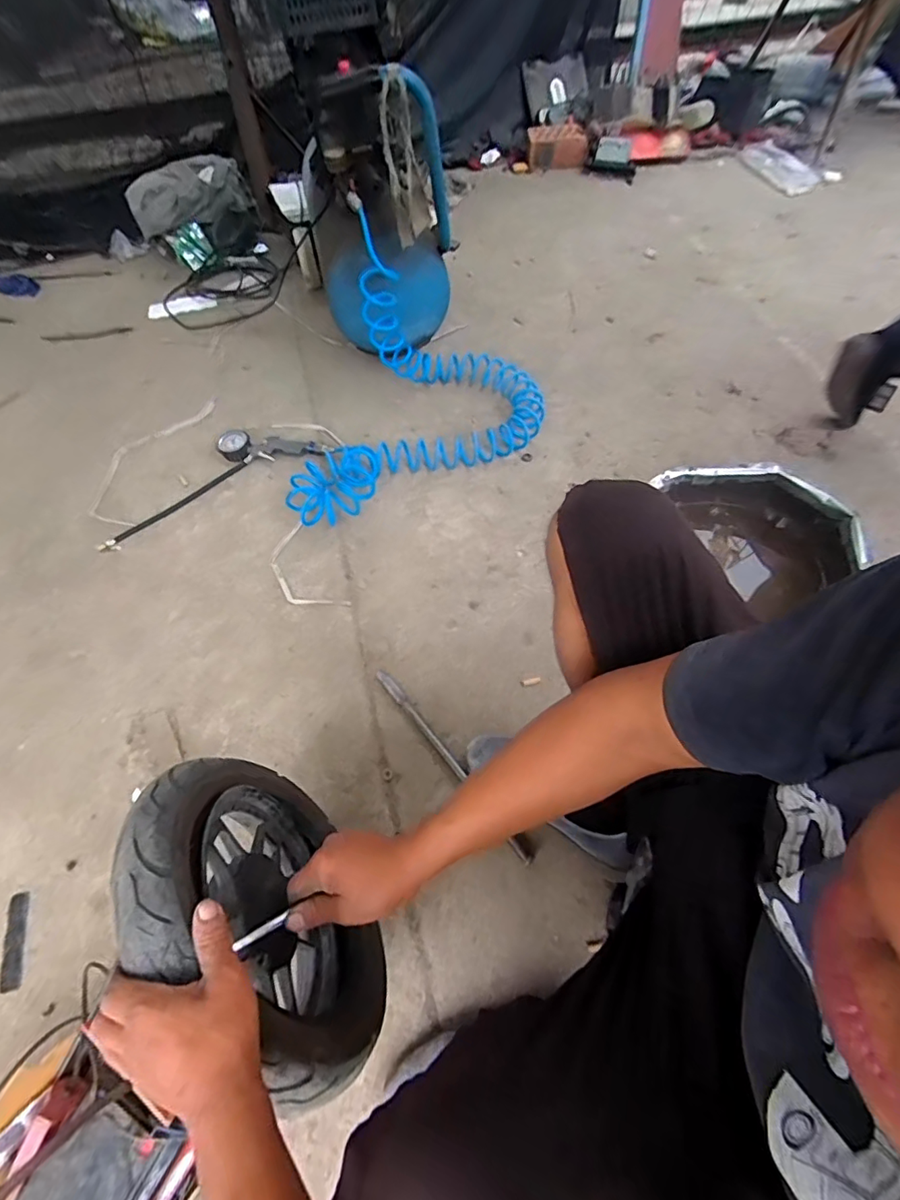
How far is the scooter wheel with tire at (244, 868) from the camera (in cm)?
56.2
